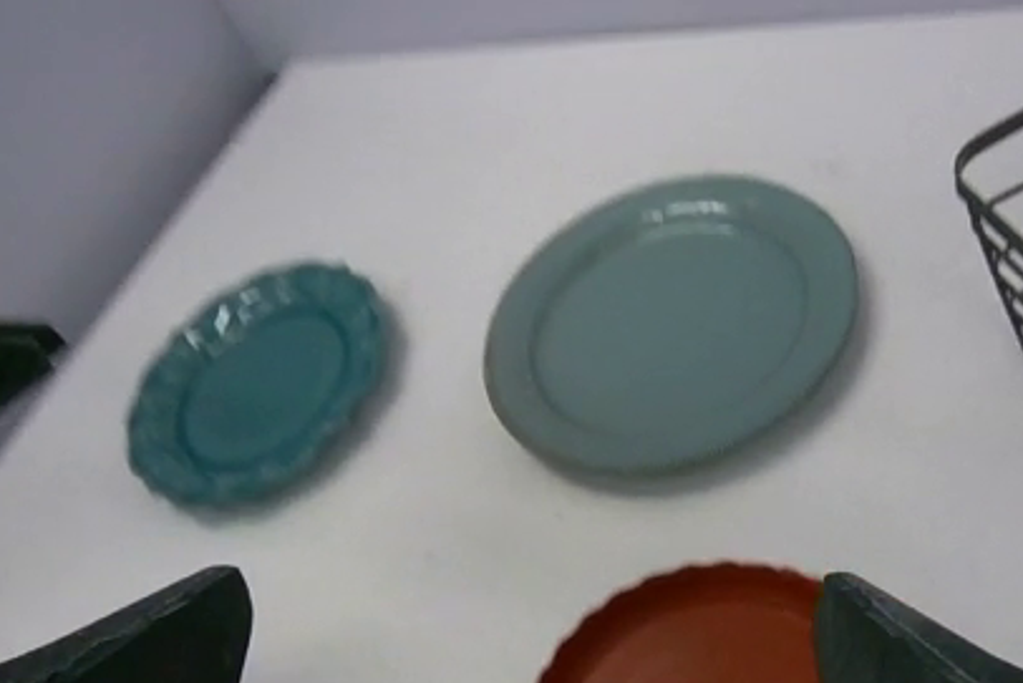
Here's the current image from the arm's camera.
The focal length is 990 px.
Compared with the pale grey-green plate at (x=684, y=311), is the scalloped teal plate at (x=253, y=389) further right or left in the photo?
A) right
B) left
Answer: B
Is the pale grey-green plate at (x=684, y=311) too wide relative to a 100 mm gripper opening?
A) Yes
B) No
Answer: A
